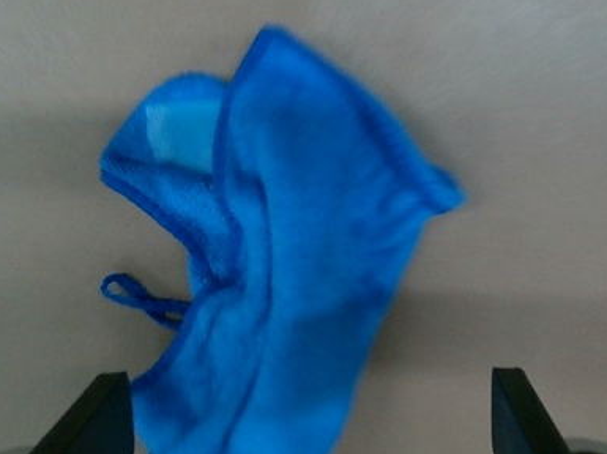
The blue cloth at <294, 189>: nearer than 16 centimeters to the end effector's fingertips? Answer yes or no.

Yes.

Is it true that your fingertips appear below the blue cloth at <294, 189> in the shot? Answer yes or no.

Yes.

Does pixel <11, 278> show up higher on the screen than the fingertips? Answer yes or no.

Yes.

